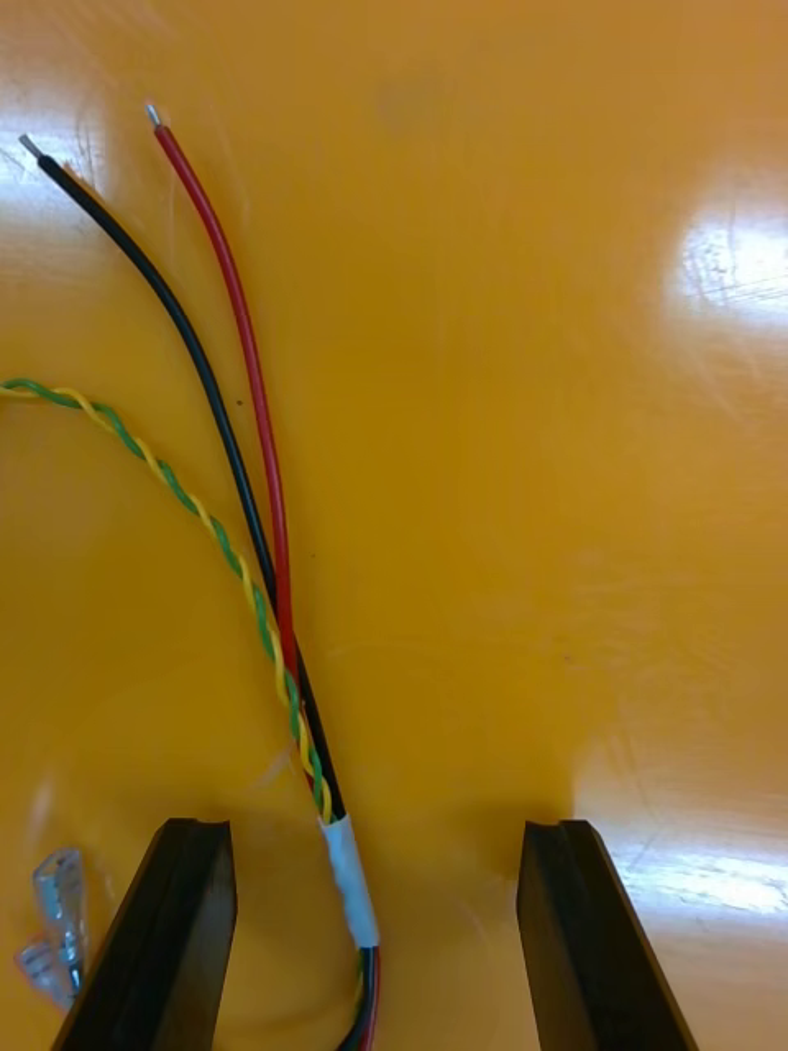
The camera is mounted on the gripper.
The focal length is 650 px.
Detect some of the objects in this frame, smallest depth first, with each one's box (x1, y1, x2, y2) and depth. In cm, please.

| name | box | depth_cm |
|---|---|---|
| multicolored wire cable | [0, 378, 333, 824] | 9.1 |
| multicolored wire cable | [20, 115, 381, 1051] | 10.1 |

